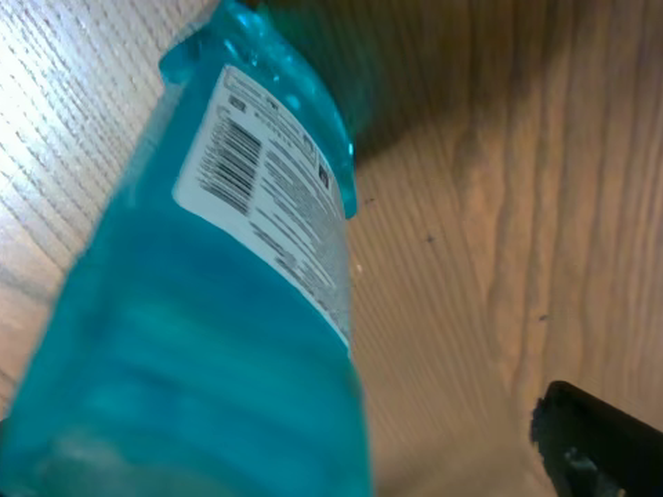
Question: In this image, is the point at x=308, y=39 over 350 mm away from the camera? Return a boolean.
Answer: false

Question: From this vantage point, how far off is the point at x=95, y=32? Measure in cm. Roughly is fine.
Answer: 14 cm

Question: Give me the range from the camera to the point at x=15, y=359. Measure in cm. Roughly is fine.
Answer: 23 cm

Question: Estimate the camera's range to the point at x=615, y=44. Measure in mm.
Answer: 159 mm

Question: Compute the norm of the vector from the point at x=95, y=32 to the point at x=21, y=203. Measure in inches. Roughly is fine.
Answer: 3 in

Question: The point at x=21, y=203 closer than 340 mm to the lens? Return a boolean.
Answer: true

